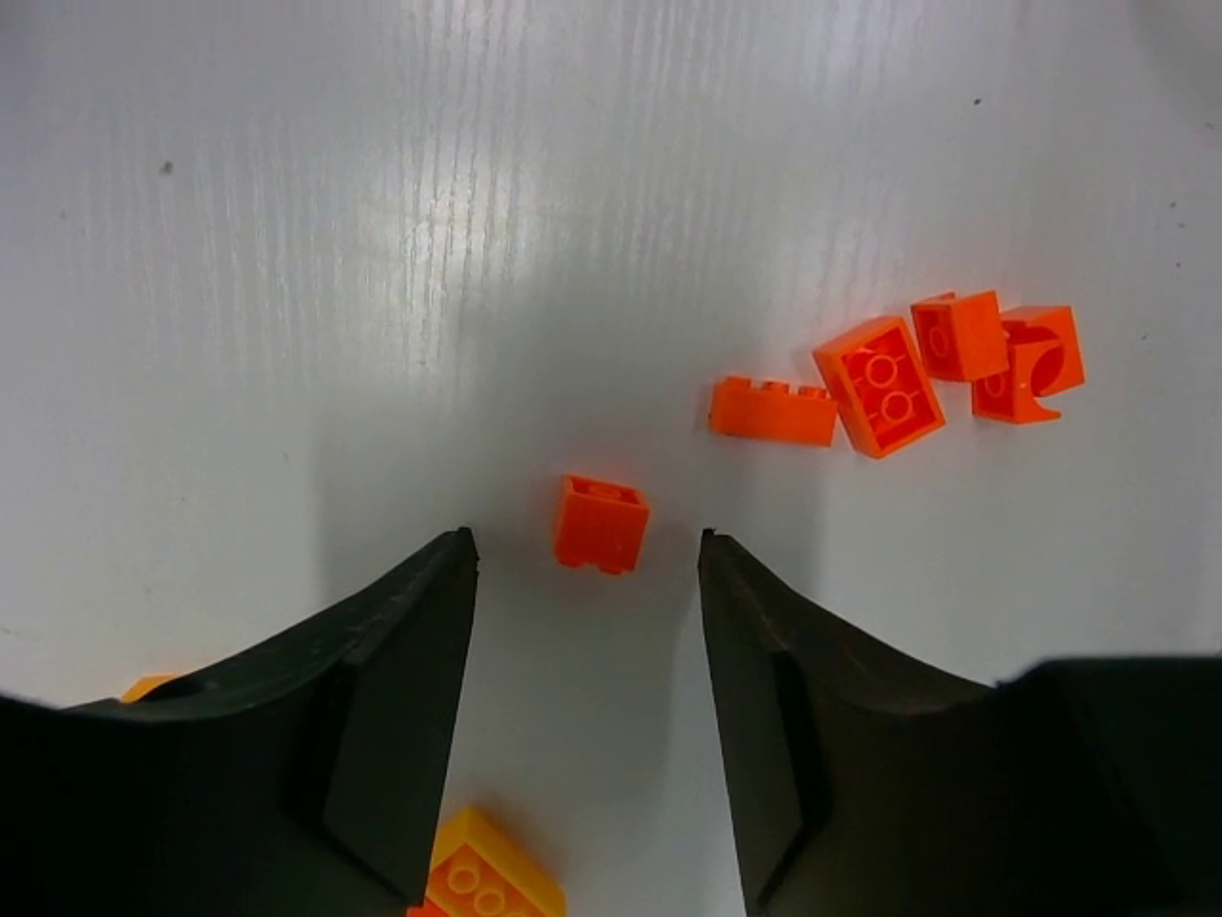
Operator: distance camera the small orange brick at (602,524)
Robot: 14 centimetres
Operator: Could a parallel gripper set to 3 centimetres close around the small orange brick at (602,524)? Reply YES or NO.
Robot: YES
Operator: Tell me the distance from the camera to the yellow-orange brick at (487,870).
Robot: 16 centimetres
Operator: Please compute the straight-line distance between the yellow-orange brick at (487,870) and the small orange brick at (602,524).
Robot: 8 centimetres
